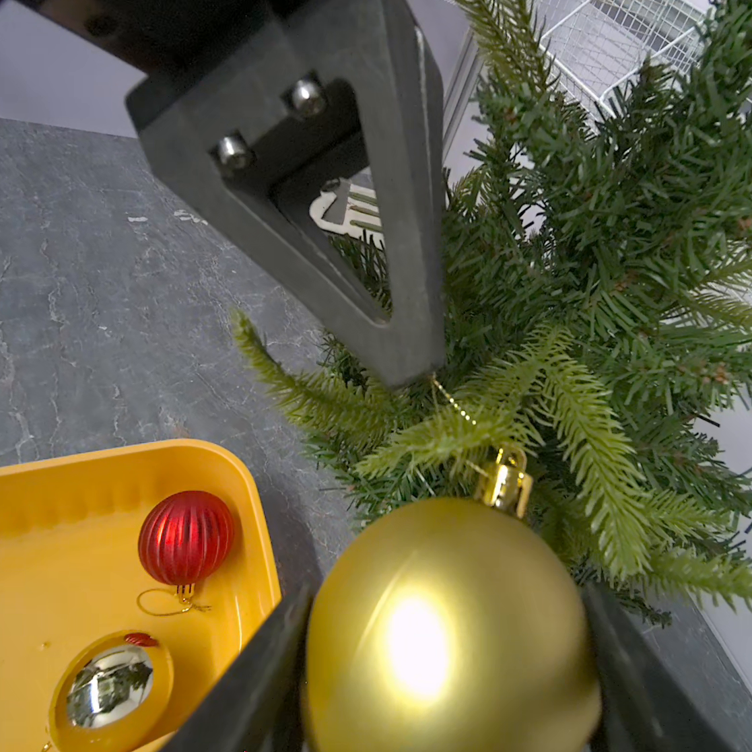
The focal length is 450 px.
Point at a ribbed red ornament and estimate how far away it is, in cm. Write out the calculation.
Pixel: (186, 535)
Endpoints: (155, 507), (216, 568)
Size in the image = sqrt((216 - 155)^2 + (568 - 507)^2) = 86 px
Real size ≈ 5.4 cm
Distance = focal length * real size / size in the image = 450 * 5.4 / 86 = 28.3 cm
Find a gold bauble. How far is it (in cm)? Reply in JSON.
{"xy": [451, 672], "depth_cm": 6.4}
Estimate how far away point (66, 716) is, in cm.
23.3
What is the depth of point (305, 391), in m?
0.18
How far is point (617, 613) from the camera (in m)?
0.07
